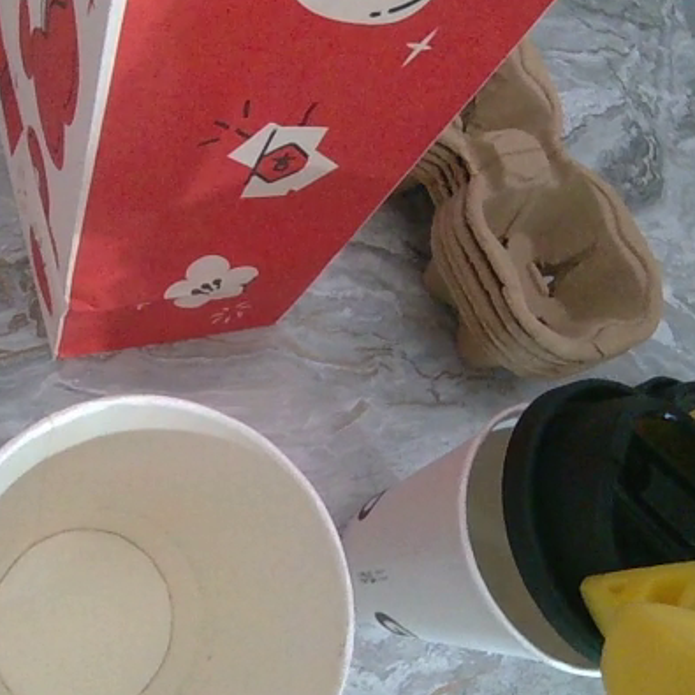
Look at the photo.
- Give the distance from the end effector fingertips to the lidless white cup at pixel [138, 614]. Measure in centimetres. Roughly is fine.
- 16 centimeters
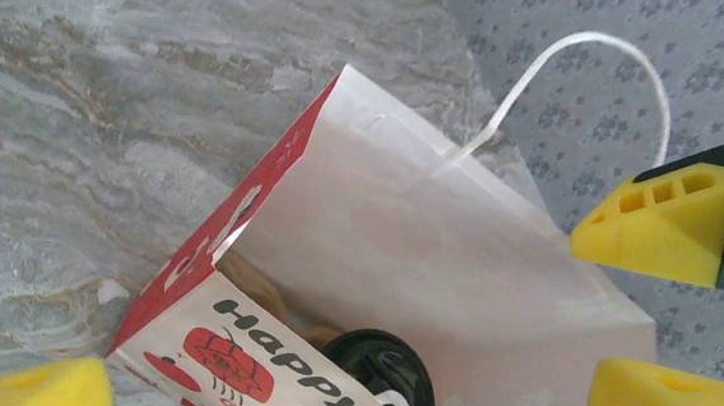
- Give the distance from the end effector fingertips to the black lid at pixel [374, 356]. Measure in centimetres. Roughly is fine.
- 23 centimeters
